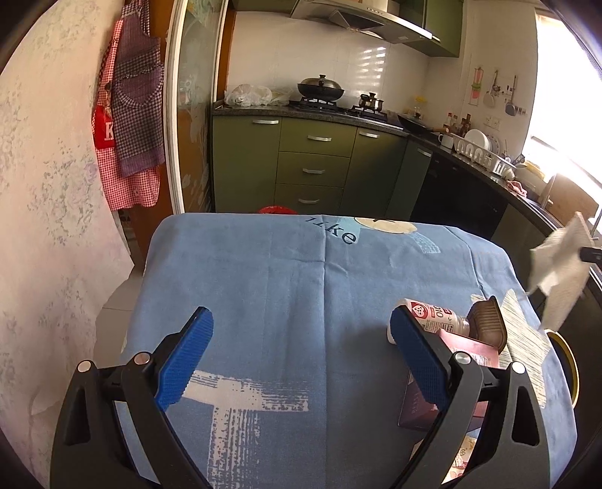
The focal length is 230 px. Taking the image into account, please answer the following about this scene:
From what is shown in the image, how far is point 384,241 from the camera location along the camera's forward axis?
331 millimetres

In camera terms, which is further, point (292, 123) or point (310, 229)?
point (292, 123)

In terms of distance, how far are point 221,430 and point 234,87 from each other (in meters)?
1.887

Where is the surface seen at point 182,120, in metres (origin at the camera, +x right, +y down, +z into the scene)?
(-0.457, -0.499, 0.720)

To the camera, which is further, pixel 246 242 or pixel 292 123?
pixel 292 123

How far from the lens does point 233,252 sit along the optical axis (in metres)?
0.279

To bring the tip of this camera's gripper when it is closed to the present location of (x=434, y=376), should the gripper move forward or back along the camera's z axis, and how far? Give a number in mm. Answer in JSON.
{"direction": "back", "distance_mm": 67}

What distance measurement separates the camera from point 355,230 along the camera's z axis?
342 mm

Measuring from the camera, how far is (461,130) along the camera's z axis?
125.8 centimetres

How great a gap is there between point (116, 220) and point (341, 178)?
1.355 meters

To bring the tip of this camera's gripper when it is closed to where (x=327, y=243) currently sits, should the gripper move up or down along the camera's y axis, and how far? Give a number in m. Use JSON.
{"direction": "up", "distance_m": 0.040}

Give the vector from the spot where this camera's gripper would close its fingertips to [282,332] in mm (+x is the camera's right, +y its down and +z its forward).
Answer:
(-15, 46, 78)

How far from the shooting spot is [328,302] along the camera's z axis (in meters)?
0.243

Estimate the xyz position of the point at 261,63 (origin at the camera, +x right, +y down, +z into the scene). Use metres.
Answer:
(-0.280, -1.382, 1.297)

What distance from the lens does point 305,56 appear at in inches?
51.43

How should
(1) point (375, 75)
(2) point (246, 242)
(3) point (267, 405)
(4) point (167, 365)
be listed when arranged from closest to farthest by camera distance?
(4) point (167, 365) → (3) point (267, 405) → (2) point (246, 242) → (1) point (375, 75)

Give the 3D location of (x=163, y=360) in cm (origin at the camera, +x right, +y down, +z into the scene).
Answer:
(-5.0, 4.2, 6.7)

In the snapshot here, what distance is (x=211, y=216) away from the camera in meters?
0.330

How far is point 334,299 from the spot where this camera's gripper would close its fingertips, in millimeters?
125

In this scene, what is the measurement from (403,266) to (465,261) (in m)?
0.146

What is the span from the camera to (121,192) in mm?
691

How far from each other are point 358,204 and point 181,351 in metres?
1.685

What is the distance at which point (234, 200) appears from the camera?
149.8cm

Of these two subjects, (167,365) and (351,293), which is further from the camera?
(351,293)

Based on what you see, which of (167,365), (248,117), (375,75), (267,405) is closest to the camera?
(167,365)

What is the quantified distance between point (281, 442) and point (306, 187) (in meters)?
1.489

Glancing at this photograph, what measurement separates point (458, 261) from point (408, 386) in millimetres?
248
